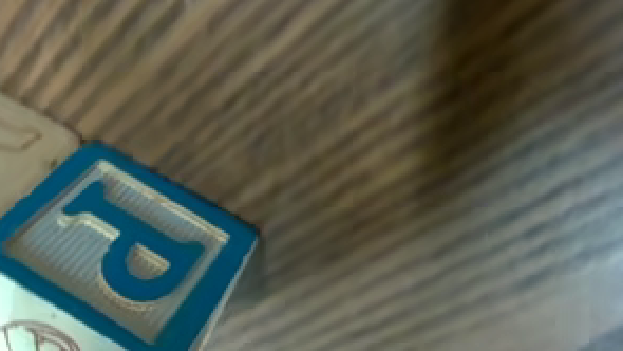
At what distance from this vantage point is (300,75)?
0.287 feet

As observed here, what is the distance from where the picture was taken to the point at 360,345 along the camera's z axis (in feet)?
0.357

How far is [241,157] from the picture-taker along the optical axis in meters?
0.096

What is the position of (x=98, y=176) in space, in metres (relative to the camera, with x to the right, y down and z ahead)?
(-0.031, 0.000, 0.097)

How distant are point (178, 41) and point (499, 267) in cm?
5.2

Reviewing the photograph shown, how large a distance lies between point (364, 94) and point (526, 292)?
0.035m

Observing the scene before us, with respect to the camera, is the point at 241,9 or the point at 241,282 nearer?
the point at 241,9

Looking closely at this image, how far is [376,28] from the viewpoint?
0.082 metres

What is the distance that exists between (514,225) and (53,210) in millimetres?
60

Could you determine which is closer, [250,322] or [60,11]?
[60,11]

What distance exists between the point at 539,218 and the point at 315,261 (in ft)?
0.102

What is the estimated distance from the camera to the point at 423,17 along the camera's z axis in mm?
80

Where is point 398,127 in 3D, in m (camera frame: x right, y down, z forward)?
(0.010, -0.006, 0.088)

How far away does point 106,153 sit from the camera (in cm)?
10.1

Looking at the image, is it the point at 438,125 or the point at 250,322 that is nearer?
the point at 438,125

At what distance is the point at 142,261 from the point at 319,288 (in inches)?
1.13

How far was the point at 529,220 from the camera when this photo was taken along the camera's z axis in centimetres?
9.0

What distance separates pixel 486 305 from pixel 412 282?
0.033ft

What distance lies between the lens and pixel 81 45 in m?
0.094

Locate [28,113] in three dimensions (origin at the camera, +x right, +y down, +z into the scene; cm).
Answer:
(-4.4, -1.0, 10.1)

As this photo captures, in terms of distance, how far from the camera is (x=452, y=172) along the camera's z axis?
89 mm
